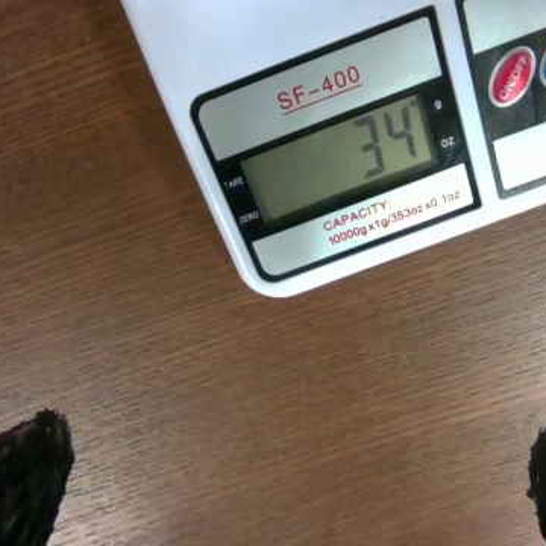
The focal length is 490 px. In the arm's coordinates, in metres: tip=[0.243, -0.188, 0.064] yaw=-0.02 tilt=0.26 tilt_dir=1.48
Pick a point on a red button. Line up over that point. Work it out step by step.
Red button: pixel (513, 75)
Where the gripper would land: (303, 329)
Error right in the picture ≈ 0.056 m
Error up in the picture ≈ 0.079 m
Picture right, in the arm's axes = (cos(yaw), sin(yaw)) = (cos(-0.02), sin(-0.02)) = (1.000, -0.020)
Picture up, in the arm's axes = (-sin(yaw), cos(yaw)) = (0.020, 1.000)
Move = error right × picture right + error up × picture up = 0.056 × (1.000, -0.020) + 0.079 × (0.020, 1.000) = (0.058, 0.078) m
Target = tip + move = (0.243, -0.188) + (0.058, 0.078) = (0.301, -0.110) m
Length of the move = √(0.058² + 0.078²) = 0.097 m
Lined up already (within 0.02 m)? 0.097 ≥ 0.02, so no
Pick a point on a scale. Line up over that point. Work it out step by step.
Scale: pixel (389, 122)
Where the gripper would land: (303, 329)
Error right in the picture ≈ 0.023 m
Error up in the picture ≈ 0.066 m
Picture right, in the arm's axes = (cos(yaw), sin(yaw)) = (cos(-0.02), sin(-0.02)) = (1.000, -0.020)
Picture up, in the arm's axes = (-sin(yaw), cos(yaw)) = (0.020, 1.000)
Move = error right × picture right + error up × picture up = 0.023 × (1.000, -0.020) + 0.066 × (0.020, 1.000) = (0.024, 0.066) m
Target = tip + move = (0.243, -0.188) + (0.024, 0.066) = (0.267, -0.122) m
Length of the move = √(0.024² + 0.066²) = 0.070 m
Lined up already (within 0.02 m)? 0.070 ≥ 0.02, so no
